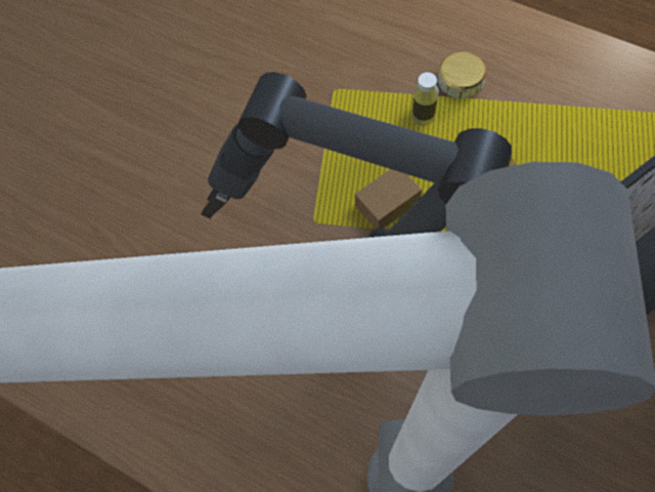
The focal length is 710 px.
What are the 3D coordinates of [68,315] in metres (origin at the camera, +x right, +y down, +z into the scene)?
(-0.140, 0.037, 0.386)

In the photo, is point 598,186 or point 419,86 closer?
point 598,186

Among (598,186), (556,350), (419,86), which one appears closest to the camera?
(556,350)

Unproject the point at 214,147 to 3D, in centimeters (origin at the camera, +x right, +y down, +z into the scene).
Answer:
(-20.5, -17.9, 129.2)

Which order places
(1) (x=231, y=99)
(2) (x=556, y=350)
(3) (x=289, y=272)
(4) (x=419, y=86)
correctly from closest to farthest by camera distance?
(2) (x=556, y=350)
(3) (x=289, y=272)
(4) (x=419, y=86)
(1) (x=231, y=99)

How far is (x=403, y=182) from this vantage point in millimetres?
1187

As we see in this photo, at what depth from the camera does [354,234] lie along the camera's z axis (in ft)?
3.947

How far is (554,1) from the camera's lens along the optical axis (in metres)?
2.580

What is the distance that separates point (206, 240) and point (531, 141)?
1.949 feet

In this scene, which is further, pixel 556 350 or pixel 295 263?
pixel 295 263

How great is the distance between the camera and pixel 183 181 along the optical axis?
126.5 cm

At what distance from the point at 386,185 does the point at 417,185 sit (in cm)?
5.1

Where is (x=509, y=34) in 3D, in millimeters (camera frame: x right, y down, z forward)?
(347, -404, 1364)

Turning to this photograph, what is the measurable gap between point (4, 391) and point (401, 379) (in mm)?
622

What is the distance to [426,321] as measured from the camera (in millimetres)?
334

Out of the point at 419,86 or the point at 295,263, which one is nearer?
the point at 295,263

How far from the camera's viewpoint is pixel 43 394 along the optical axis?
1116mm

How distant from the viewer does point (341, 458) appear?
105.0 centimetres

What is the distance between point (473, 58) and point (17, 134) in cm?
85.2

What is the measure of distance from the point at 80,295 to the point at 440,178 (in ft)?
1.547

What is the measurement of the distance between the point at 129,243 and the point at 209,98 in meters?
0.318

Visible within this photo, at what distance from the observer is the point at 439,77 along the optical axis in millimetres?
1299

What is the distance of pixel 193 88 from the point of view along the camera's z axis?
1.350m
